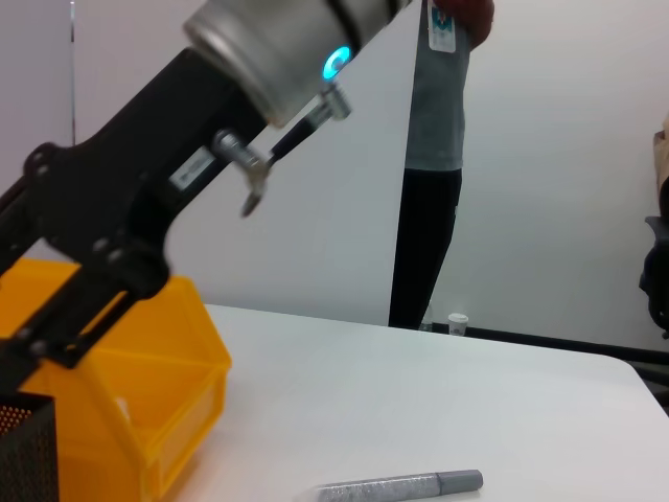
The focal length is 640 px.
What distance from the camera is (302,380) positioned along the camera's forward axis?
0.586 metres

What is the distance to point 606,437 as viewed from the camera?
20.49 inches

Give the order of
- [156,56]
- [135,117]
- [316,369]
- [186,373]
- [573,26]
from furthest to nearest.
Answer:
[573,26]
[156,56]
[316,369]
[186,373]
[135,117]

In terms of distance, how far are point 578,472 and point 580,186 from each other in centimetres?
227.3

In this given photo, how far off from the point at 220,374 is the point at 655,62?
2.453 meters

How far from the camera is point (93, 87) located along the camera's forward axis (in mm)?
764

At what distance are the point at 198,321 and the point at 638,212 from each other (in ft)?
8.139

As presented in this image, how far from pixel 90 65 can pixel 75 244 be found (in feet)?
1.846

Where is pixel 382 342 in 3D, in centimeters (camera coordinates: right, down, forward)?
(5.9, 9.6, 68.9)

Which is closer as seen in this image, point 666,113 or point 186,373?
point 186,373

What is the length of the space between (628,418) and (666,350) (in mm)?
2441

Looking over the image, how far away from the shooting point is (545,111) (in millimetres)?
2476

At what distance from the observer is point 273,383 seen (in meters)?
0.574

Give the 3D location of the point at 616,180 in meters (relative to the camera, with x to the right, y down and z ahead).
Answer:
(1.131, -0.288, 2.516)

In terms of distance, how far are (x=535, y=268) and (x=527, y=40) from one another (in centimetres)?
91.2

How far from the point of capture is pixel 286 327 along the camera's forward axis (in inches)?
28.08

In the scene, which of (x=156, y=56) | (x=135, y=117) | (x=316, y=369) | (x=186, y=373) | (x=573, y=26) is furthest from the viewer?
(x=573, y=26)

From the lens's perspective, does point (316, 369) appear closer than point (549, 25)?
Yes

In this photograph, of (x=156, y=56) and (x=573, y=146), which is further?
(x=573, y=146)

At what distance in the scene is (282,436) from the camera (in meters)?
0.486

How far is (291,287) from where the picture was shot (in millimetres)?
791

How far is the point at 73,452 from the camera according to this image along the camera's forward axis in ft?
1.148

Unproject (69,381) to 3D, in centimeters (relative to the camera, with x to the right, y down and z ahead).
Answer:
(-13.5, 6.7, 33.7)
